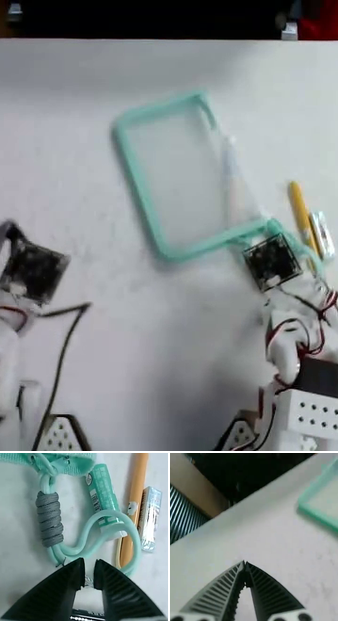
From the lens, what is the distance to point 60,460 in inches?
5.03

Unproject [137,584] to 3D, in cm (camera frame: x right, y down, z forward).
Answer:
(4.7, 4.1, 17.1)

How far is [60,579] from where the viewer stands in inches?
4.37

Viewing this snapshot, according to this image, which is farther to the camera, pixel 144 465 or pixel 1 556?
pixel 144 465

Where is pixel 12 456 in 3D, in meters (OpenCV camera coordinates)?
(-0.044, -0.050, 0.126)

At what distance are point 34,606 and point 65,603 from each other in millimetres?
15

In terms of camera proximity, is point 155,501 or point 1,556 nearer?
point 1,556

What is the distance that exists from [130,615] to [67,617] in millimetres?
35

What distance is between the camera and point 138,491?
0.175 metres

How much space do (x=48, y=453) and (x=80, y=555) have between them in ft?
0.234

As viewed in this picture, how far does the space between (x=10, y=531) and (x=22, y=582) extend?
0.117ft

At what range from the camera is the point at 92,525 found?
160 millimetres

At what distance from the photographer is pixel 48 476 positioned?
0.128 m

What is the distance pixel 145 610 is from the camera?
87 mm

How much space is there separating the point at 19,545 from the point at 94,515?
0.190 feet

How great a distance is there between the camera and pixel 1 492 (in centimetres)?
14.0

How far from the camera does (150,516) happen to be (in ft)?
0.561

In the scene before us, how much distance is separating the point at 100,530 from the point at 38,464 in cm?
6.8

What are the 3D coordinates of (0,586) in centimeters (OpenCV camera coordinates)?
(-5.3, 3.1, 12.9)

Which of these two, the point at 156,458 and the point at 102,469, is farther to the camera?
the point at 156,458

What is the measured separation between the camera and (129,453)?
19.3 centimetres
